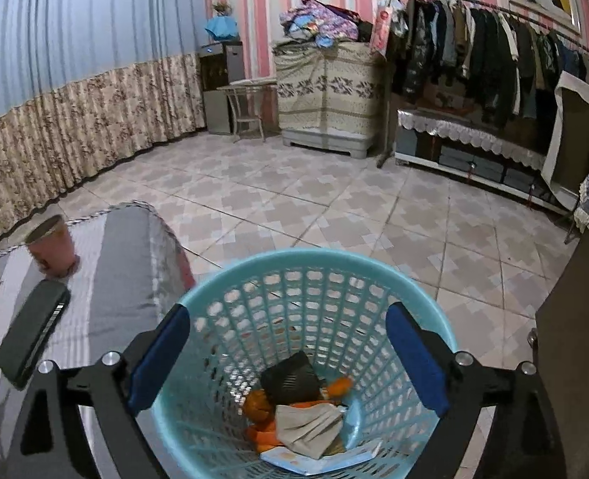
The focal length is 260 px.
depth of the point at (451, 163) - 152.9cm
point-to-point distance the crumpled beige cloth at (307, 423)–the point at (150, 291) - 24.8cm
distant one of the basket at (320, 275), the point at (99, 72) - the point at (99, 72)
